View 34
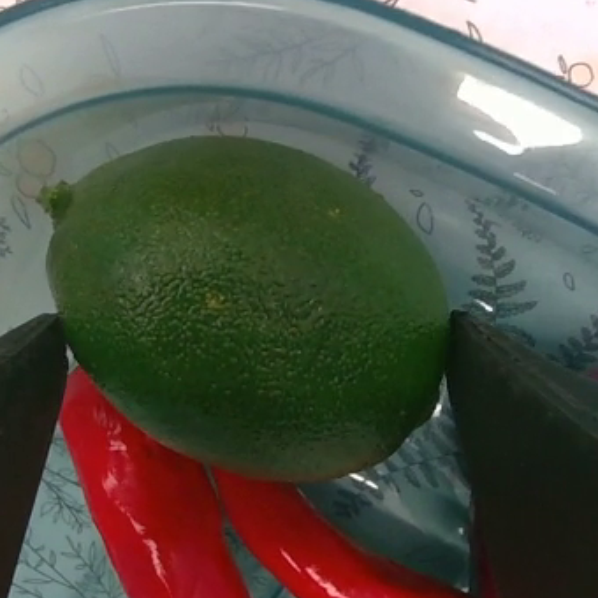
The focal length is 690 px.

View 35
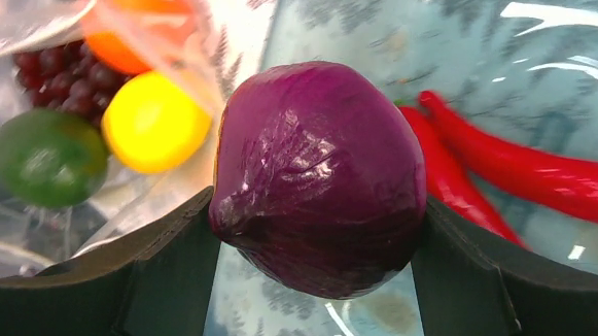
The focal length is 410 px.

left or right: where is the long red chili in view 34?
Left
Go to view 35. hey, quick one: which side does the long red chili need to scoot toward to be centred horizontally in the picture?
Left
